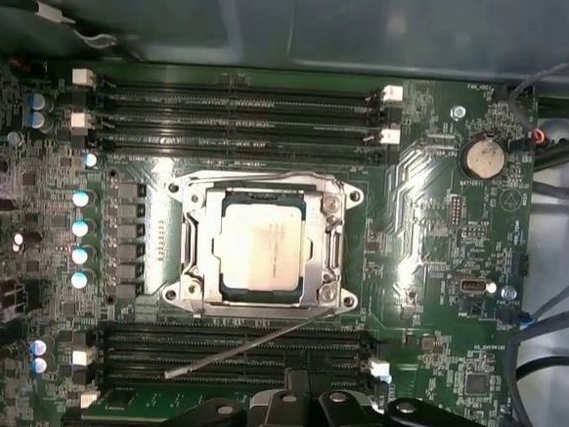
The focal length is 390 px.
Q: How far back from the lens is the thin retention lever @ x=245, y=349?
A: 20.6 cm.
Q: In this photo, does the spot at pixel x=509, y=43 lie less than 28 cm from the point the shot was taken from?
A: Yes.
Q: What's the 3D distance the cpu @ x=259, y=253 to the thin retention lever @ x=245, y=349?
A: 5.4 cm.
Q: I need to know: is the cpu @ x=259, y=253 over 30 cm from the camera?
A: No.
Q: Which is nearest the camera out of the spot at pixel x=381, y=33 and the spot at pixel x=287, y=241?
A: The spot at pixel x=381, y=33.
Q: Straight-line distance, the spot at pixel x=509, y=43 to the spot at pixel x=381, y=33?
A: 5.5 cm.
